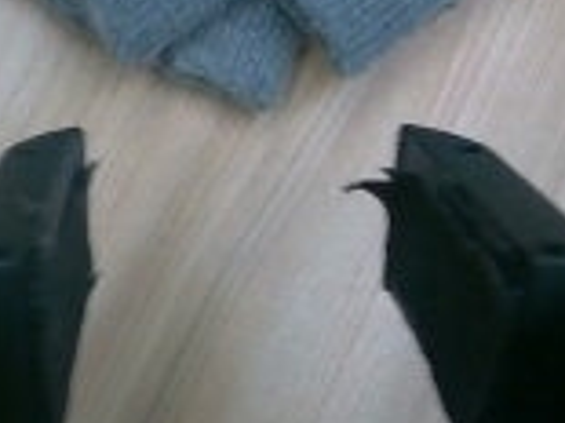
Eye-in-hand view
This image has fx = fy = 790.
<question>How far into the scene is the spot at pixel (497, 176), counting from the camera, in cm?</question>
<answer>9.7 cm</answer>
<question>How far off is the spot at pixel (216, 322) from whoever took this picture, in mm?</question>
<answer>158 mm</answer>
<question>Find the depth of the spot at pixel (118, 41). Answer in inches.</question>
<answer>5.9 in</answer>
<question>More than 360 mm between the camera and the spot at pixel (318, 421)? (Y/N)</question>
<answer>N</answer>
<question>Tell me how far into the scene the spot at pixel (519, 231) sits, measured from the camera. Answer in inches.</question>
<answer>3.3 in</answer>
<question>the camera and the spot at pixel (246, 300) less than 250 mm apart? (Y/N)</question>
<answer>Y</answer>
